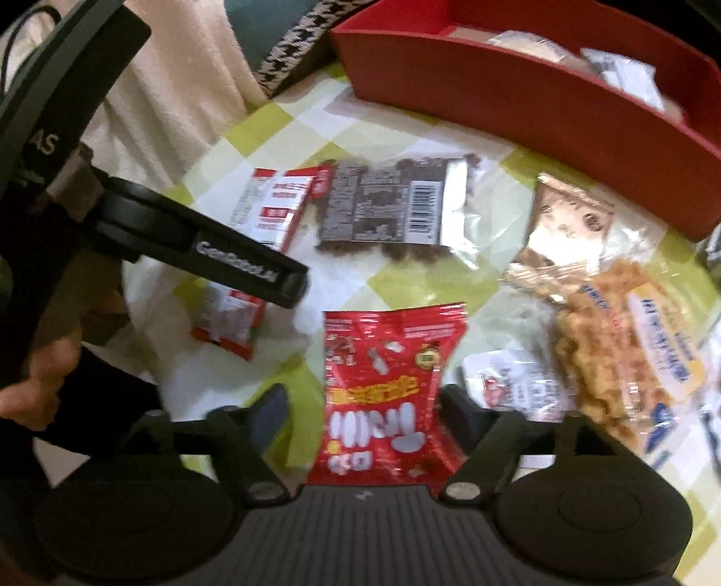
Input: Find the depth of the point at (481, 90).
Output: About 0.163 m.
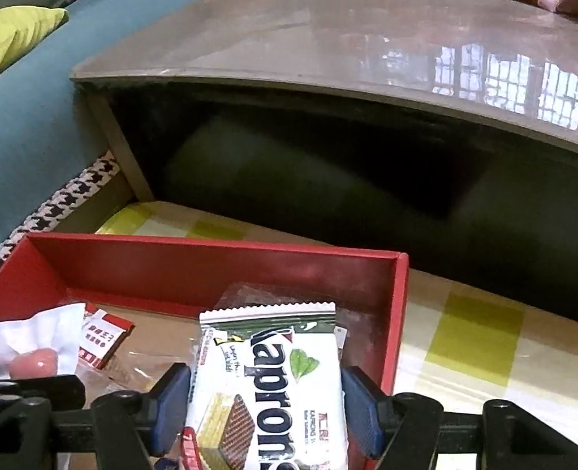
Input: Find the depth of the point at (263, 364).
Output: About 0.134 m.
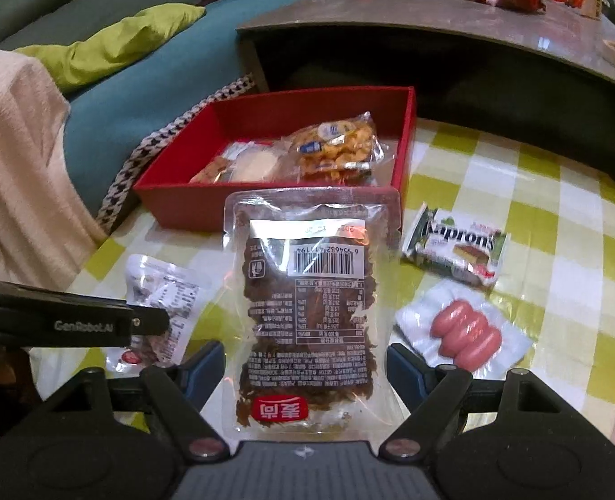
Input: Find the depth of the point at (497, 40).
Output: About 0.256 m.
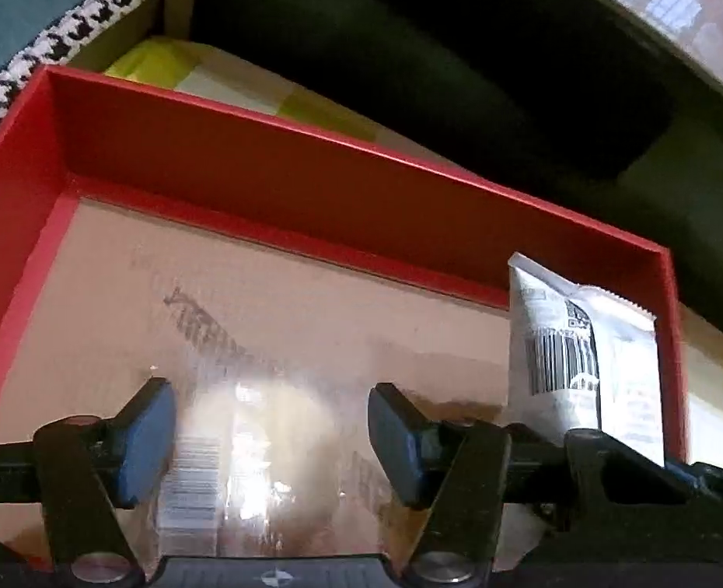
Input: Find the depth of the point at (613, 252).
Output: About 0.247 m.
